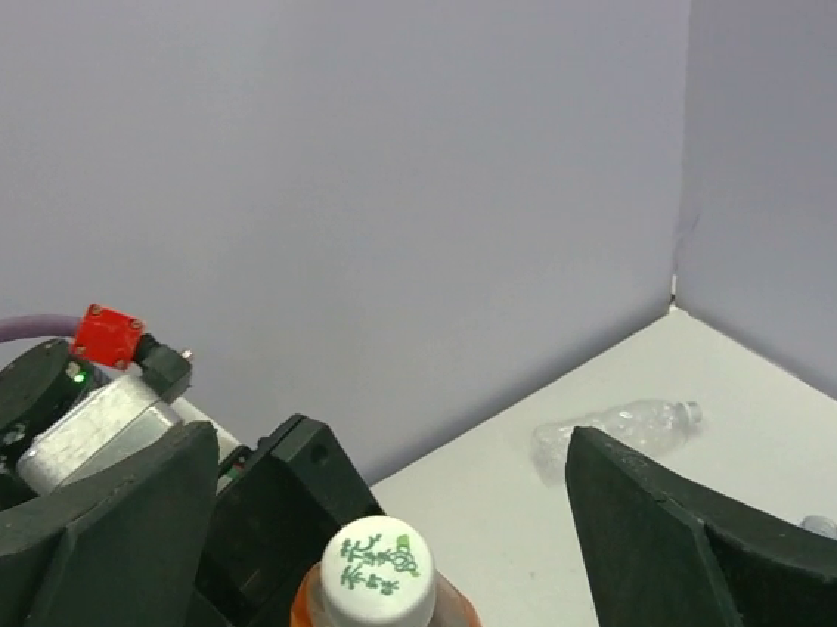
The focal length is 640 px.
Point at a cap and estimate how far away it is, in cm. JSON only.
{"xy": [378, 582], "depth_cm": 16.3}
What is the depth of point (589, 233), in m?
0.830
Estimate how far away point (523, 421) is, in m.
0.889
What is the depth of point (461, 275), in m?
0.756
